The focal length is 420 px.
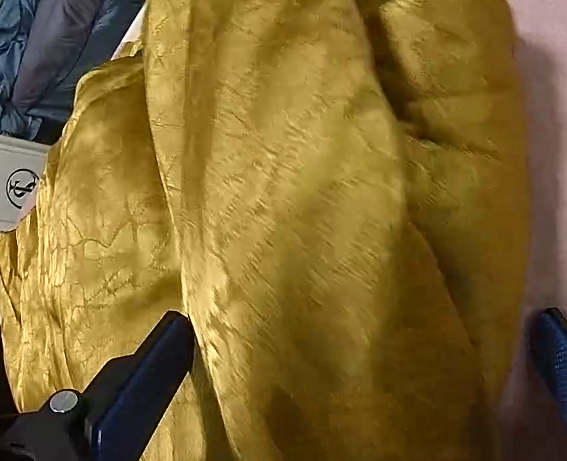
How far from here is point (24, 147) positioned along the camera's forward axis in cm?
120.4

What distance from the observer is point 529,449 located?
3.62 inches

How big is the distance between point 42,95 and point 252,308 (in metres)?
1.62

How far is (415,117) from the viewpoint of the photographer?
0.09 metres

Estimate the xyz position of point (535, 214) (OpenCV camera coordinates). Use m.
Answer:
(0.072, -0.004, 0.104)

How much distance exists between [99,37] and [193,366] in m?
1.15

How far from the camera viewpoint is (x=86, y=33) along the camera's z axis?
0.96 metres

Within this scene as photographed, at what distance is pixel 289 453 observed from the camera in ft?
0.29

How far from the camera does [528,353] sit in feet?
0.32

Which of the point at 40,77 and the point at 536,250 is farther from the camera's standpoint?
the point at 40,77

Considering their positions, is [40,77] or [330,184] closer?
[330,184]

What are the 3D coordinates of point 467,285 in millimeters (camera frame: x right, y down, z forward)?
(42, 13, 89)

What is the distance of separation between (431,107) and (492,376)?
0.225 ft

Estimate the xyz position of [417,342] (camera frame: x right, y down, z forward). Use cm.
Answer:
(2.8, 2.4, 8.3)

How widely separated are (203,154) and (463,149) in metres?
0.06

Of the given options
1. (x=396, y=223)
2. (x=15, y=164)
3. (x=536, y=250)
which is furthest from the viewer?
(x=15, y=164)

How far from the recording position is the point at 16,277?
1.123 ft

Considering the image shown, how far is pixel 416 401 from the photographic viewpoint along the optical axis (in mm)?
83

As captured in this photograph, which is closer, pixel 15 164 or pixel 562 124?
pixel 562 124

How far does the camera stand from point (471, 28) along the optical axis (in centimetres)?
8.7

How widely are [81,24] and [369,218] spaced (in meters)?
1.14

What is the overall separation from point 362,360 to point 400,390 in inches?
0.44

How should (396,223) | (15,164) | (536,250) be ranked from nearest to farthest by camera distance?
1. (396,223)
2. (536,250)
3. (15,164)
